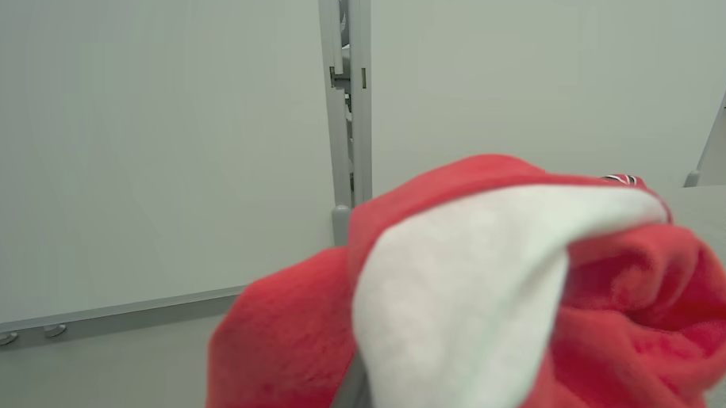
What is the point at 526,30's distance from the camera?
691mm

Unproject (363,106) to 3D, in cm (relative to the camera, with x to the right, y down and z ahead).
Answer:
(0.3, -17.1, 70.2)

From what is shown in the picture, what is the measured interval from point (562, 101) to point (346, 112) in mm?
448

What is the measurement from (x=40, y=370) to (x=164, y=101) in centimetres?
51.8

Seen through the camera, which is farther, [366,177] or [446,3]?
[366,177]

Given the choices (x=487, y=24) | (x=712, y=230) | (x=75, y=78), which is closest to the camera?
(x=712, y=230)

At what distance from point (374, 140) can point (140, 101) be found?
1.208 ft

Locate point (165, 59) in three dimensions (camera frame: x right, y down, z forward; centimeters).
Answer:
(-28.6, -21.2, 61.8)

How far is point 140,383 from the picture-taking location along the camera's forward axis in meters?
0.676

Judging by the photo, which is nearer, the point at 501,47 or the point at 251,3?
the point at 251,3

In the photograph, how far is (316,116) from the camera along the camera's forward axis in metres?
0.695

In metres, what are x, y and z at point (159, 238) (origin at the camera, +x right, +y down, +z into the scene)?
(-0.353, 0.061, 0.728)

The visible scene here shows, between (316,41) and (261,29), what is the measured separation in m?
0.083

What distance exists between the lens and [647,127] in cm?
83.8

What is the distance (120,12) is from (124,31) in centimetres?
2.4

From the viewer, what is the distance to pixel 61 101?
61.3 centimetres

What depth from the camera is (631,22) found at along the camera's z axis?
720mm

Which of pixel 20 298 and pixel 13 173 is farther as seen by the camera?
pixel 20 298

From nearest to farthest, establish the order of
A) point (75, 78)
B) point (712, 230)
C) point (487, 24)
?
point (712, 230)
point (75, 78)
point (487, 24)

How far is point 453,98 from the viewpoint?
0.721 meters

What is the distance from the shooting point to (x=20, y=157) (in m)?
0.631

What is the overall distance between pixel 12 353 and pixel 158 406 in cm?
33.9

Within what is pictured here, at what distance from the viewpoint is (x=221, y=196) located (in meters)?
0.720
